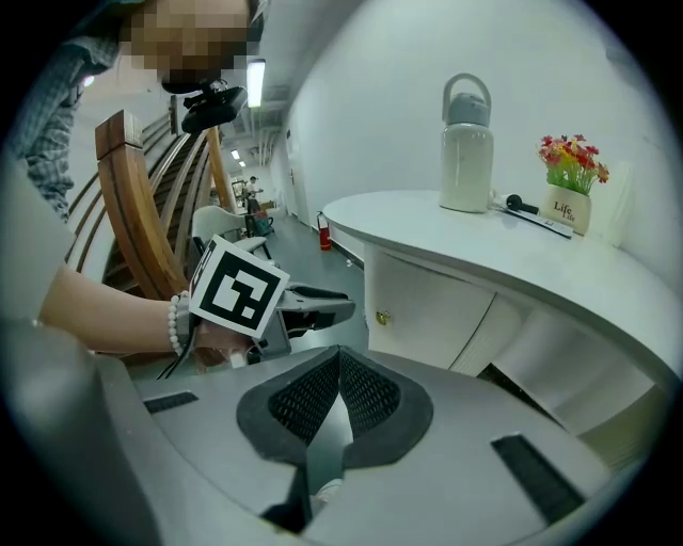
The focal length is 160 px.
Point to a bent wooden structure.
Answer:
(129,204)

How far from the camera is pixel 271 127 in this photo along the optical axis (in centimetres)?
278.4

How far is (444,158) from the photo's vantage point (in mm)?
193

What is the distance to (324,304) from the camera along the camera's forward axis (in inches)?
7.52

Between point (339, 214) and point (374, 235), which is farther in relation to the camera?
point (339, 214)

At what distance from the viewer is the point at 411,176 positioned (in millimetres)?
709

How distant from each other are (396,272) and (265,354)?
19.2 cm

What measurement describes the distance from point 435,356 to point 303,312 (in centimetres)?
24.0

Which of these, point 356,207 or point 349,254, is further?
point 349,254

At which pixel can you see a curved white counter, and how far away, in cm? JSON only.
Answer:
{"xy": [448, 240], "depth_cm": 11.9}

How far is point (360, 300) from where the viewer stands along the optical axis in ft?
3.866

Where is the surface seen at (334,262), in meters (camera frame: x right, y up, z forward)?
(-0.079, 0.089, 1.698)

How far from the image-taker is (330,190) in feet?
5.369

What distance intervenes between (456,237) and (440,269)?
40 mm

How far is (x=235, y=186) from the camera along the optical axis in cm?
365.3

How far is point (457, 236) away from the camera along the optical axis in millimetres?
125

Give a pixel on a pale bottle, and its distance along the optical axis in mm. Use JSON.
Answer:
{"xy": [466, 144], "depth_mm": 152}

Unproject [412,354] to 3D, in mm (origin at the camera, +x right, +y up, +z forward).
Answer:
(134, -158, 274)

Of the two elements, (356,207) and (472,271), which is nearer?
(472,271)

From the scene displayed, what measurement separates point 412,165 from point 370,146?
0.377 meters

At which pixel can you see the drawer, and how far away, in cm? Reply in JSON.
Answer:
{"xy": [427, 310], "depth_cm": 20.9}
